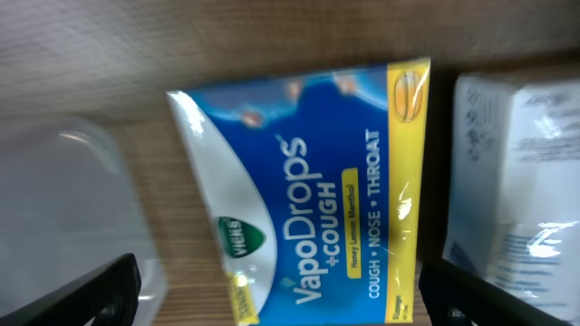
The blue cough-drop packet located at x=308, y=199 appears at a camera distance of 10.6 cm.
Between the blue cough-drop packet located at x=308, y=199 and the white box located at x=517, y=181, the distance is 6.7 cm.
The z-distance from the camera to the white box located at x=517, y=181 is 9.2 cm.
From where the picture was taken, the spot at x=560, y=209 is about 9.3 cm away.
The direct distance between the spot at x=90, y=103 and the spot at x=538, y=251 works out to 18.5 cm.
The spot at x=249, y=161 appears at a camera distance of 10.3 cm.
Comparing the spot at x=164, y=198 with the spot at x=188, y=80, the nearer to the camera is the spot at x=188, y=80.
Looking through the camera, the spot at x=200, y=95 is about 9.7 cm away.
